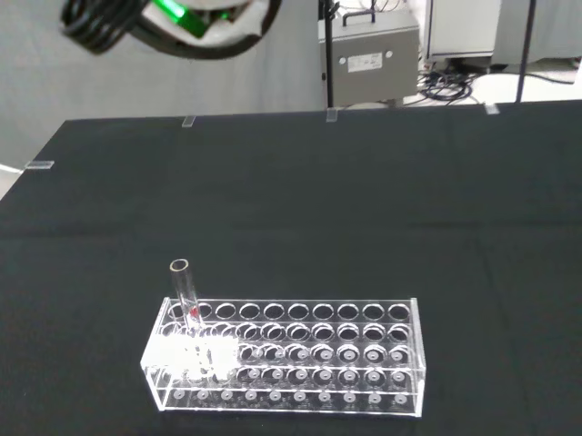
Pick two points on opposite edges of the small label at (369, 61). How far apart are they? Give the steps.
Actual size ≈ 12.8 cm
Edges: (347, 64), (382, 60)
Size in pixels = √((382 − 347)² + (64 − 60)²) = 35 px
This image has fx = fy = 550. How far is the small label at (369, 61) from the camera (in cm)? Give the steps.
Depth = focal length × actual size / size in pixels = 550 × 12.8 / 35 = 201.1 cm
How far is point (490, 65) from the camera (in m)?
2.54
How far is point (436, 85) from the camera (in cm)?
249.8
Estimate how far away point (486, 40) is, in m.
2.38
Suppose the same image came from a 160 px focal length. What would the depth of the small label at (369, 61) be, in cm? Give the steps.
Depth = focal length × actual size / size in pixels = 160 × 12.8 / 35 = 58.5 cm
